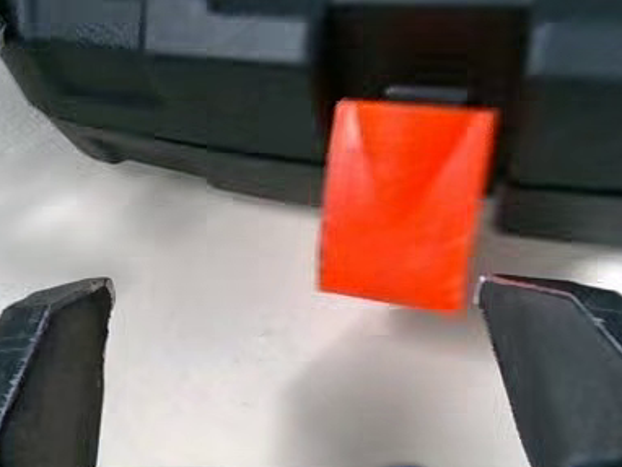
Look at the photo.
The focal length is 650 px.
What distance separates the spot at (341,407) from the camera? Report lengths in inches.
Approximately 5.7 in
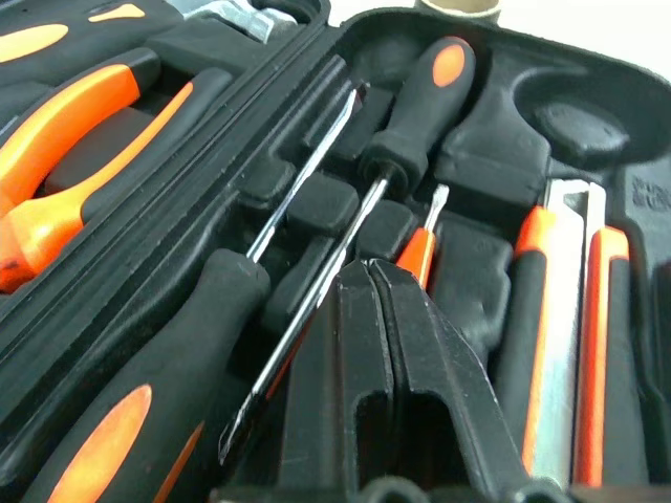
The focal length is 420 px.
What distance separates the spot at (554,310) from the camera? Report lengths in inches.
Approximately 4.0 in
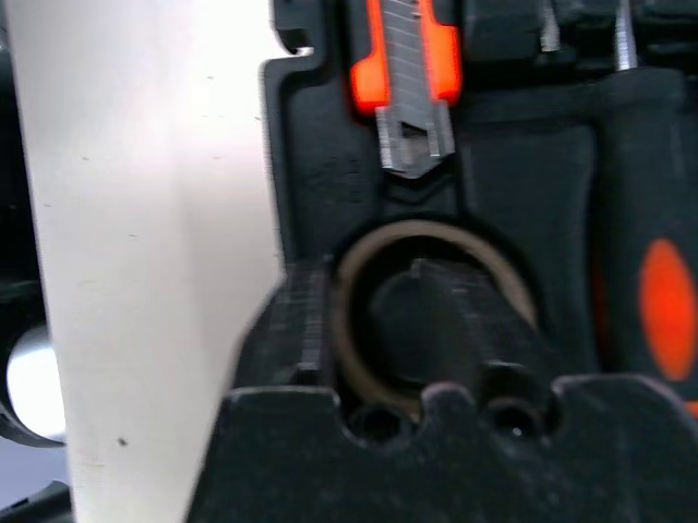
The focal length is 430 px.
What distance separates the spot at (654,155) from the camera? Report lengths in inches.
Approximately 4.1 in
